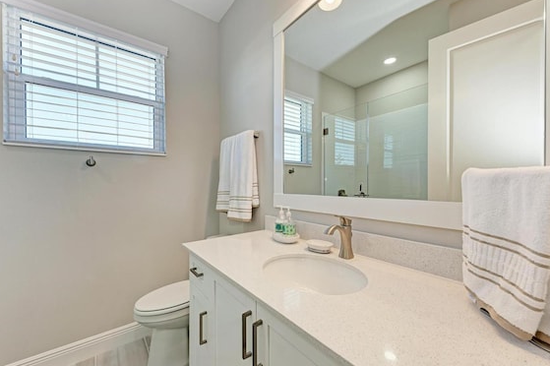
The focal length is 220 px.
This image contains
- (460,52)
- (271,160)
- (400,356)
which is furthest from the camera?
(271,160)

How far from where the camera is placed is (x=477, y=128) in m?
0.68

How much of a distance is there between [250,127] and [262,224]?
2.34 feet

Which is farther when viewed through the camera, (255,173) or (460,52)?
(255,173)

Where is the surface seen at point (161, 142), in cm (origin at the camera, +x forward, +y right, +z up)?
(176, -89, 32)

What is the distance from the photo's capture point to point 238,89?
5.86ft

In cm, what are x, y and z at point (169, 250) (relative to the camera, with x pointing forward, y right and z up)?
(178, -84, -53)

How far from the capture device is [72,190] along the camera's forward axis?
143 cm

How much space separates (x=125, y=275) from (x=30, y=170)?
87 centimetres

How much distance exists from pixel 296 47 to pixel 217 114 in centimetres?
99

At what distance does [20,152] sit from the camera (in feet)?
4.21

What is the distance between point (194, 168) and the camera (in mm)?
1908

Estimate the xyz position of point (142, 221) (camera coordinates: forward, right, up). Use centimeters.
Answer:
(167, -99, -29)

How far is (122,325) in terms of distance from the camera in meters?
1.59

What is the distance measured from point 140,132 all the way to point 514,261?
2.02 metres

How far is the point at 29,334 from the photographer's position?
131cm

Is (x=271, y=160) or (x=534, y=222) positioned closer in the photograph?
(x=534, y=222)

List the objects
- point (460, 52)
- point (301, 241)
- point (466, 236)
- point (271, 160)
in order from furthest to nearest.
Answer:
point (271, 160) → point (301, 241) → point (460, 52) → point (466, 236)

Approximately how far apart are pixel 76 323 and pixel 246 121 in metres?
1.75

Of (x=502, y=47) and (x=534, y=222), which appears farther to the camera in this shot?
(x=502, y=47)

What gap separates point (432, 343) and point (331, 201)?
70cm

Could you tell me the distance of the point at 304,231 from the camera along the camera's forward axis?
1.22 m

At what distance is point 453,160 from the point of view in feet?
2.38
